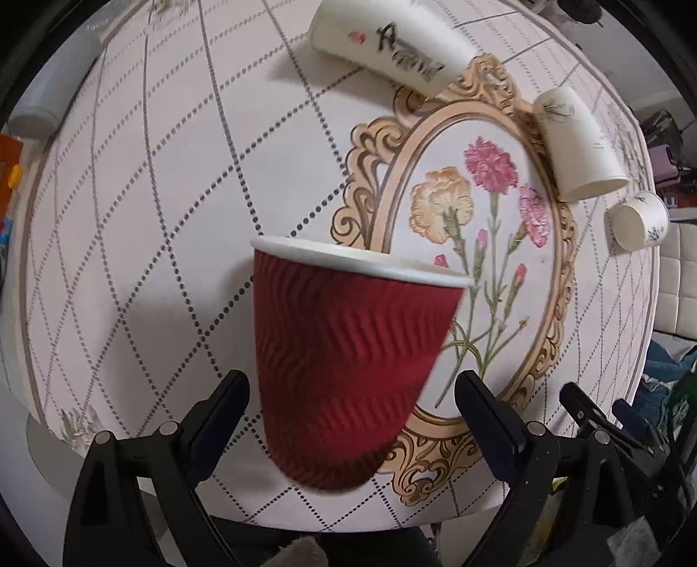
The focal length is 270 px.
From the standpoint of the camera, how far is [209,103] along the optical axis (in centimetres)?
12.6

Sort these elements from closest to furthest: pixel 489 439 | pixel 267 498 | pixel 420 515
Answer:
pixel 489 439 → pixel 267 498 → pixel 420 515

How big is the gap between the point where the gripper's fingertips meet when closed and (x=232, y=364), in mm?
73

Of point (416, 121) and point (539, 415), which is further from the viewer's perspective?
point (539, 415)

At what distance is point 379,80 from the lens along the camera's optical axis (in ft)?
0.461

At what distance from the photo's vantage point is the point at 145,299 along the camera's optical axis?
13.4 cm

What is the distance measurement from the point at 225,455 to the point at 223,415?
0.352 ft

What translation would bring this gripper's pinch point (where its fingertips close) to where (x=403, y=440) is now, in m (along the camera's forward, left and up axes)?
(0.039, -0.038, -0.069)

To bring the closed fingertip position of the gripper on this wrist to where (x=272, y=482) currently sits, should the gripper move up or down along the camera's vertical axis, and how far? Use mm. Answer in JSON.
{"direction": "down", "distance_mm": 106}

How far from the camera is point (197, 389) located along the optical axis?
145 millimetres

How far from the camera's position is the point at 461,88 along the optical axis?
0.489ft

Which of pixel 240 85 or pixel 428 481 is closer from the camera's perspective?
pixel 240 85

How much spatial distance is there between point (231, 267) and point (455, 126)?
0.176 meters

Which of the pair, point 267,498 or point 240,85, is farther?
point 267,498

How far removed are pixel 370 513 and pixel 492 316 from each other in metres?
0.193

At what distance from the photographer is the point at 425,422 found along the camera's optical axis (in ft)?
0.560

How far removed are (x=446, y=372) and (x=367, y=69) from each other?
0.220 meters

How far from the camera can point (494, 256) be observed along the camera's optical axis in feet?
0.540

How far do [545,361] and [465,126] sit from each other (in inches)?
7.99

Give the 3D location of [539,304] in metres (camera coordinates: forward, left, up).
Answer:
(0.177, -0.152, -0.007)

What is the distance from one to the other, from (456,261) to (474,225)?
2.9 centimetres

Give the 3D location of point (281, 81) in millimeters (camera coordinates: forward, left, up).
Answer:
(132, 46, 142)

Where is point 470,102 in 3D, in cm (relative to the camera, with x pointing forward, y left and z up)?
(15.1, -9.3, 14.9)

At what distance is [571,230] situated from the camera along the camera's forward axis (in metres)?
0.177

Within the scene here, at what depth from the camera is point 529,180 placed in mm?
164

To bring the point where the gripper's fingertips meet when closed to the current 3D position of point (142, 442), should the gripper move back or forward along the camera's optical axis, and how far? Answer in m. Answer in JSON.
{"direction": "back", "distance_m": 0.076}

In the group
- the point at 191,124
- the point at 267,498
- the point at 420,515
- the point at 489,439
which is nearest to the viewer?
the point at 489,439
